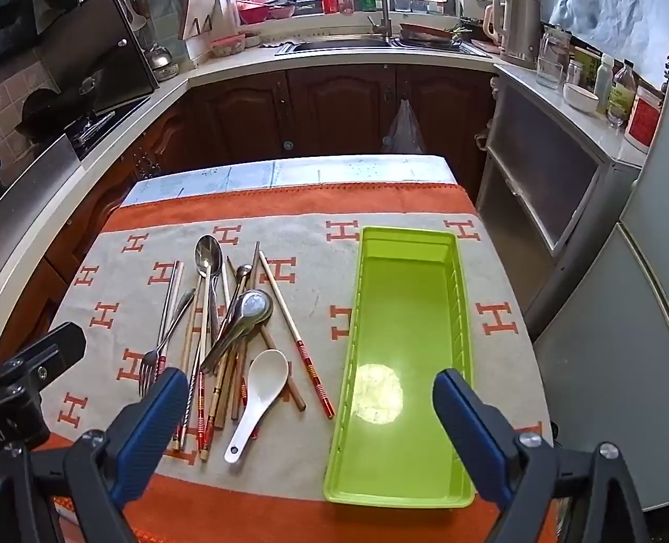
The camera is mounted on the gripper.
Seen from the camera, of point (312, 201) and point (192, 167) the further one is point (192, 167).
Seen from the camera, of point (238, 235) and point (81, 472) the further one is point (238, 235).
Seen from the camera, of point (443, 153) and point (345, 441) the further one is point (443, 153).
Taking depth into account, point (470, 197) and point (443, 153) are 0.250 m apart.
